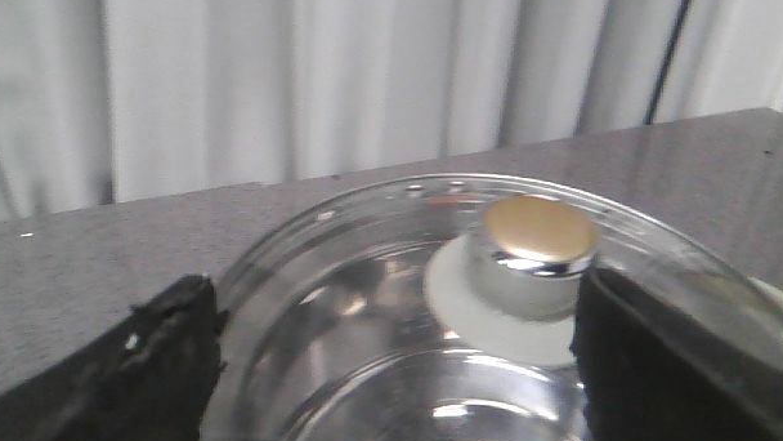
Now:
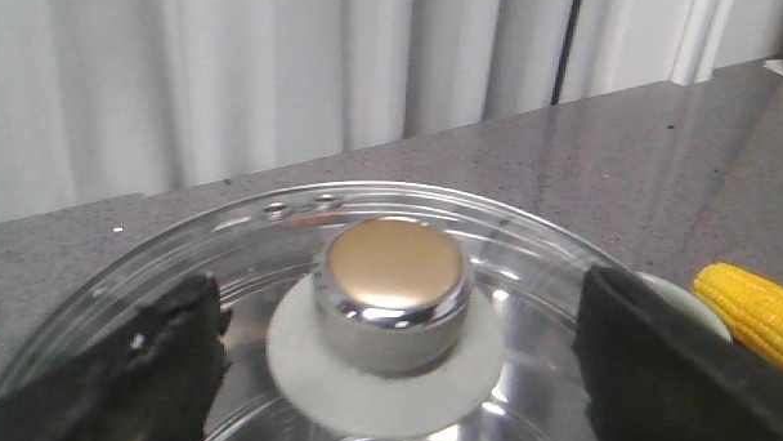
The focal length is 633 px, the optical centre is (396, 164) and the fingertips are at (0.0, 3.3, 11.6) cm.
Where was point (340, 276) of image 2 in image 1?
[496, 233]
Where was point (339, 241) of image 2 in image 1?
[492, 208]
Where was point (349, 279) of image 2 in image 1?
[504, 235]
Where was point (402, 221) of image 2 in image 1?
[544, 198]
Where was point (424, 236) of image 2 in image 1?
[562, 210]
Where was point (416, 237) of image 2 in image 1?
[556, 211]
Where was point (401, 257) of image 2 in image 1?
[543, 225]
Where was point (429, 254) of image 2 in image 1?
[566, 224]
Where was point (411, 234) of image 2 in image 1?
[552, 208]
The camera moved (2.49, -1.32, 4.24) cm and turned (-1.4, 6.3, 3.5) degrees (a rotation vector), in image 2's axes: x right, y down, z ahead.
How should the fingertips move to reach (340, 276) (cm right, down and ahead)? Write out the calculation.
Match in image 1: (496, 233)
Lens distortion: small
Corrected for the turn = (496, 233) rotated by (1.4, -6.3, -3.5) degrees = (429, 213)
Parallax in x = 429 - 340 = 89 px
Pixels from centre = 429 - 396 = 33 px
Depth = (focal length * move right - pixels from centre * move ahead) / parallax = (633 * 2.49 - 33 * 4.24) / 89 = (1576.17 - 139.92) / 89 = 1436.25 / 89 = 16.1 cm
Right of the camera = (x - centre x) * depth / focal length = (340 - 396) * 16.1 / 633 = -1.4 cm
Down from the camera = (y - centre y) * depth / focal length = (276 - 164) * 16.1 / 633 = 2.8 cm
From the fingertips = (right, down, depth) - fingertips = (-1.4, 2.8, 16.1) - (0.0, 3.3, 11.6) = (-1.4, -0.5, 4.5) cm
If I closed now, would that point be between the fingertips? no
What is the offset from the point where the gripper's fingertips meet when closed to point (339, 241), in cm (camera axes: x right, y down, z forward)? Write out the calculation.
Match in image 1: (492, 208)
Lens distortion: small
Corrected for the turn = (492, 208) rotated by (1.4, -6.3, -3.5) degrees = (424, 188)
Parallax in x = 424 - 339 = 85 px
Pixels from centre = 424 - 396 = 28 px
Depth = (focal length * move right - pixels from centre * move ahead) / parallax = (633 * 2.49 - 28 * 4.24) / 85 = (1576.17 - 118.72) / 85 = 1457.45 / 85 = 17.1 cm
Right of the camera = (x - centre x) * depth / focal length = (339 - 396) * 17.1 / 633 = -1.5 cm
Down from the camera = (y - centre y) * depth / focal length = (241 - 164) * 17.1 / 633 = 2.1 cm
From the fingertips = (right, down, depth) - fingertips = (-1.5, 2.1, 17.1) - (0.0, 3.3, 11.6) = (-1.5, -1.2, 5.5) cm
If I closed now, would that point be between the fingertips? no
